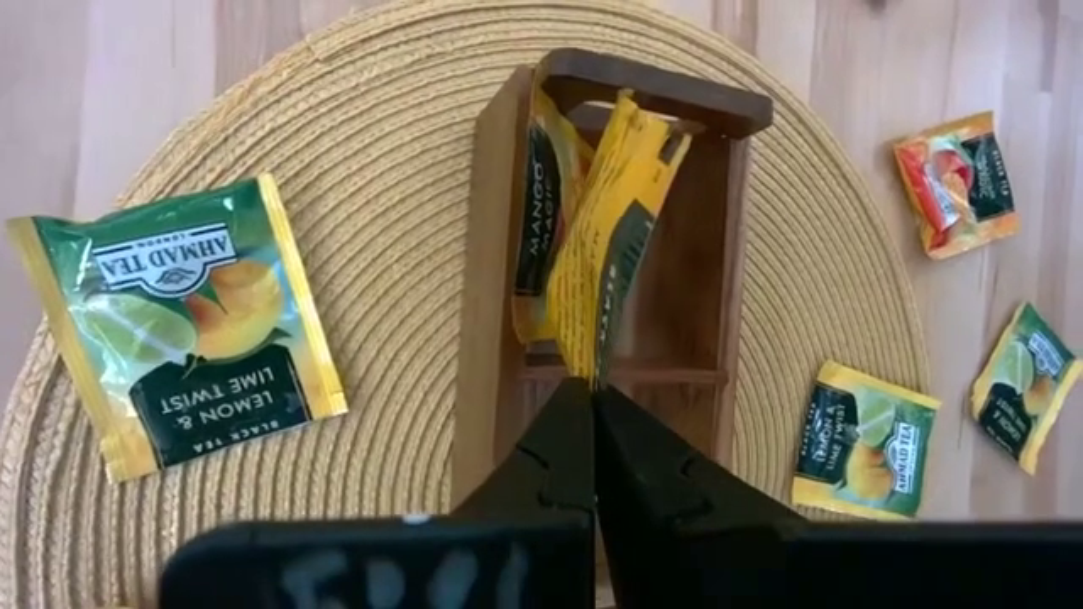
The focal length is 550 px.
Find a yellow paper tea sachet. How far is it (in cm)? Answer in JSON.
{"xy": [1028, 378], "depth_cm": 29.9}
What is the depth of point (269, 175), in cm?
16.1
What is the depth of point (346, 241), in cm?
17.7
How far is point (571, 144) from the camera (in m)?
0.15
